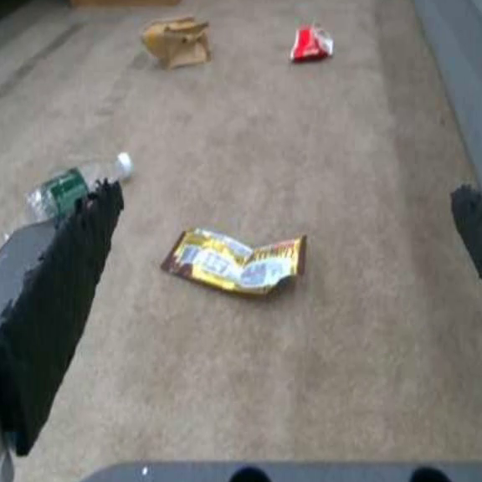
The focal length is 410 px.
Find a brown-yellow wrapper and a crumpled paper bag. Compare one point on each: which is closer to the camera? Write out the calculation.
Brown-yellow wrapper: pixel (236, 264), depth ≈ 57.3 cm
Crumpled paper bag: pixel (177, 41), depth ≈ 106.1 cm
Comparison: 57.3 < 106.1
Closer: brown-yellow wrapper
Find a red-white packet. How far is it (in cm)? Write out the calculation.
Pixel: (311, 43)
Opposite edges: (294, 43), (333, 43)
Span in pixels = 333 − 294 = 39 px
Actual span ≈ 10.5 cm
Distance = focal length × actual span ÷ span in pixels = 410 × 10.5 ÷ 39 = 110.4 cm
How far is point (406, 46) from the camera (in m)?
1.10
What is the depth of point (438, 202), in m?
0.66
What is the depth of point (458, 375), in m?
0.46
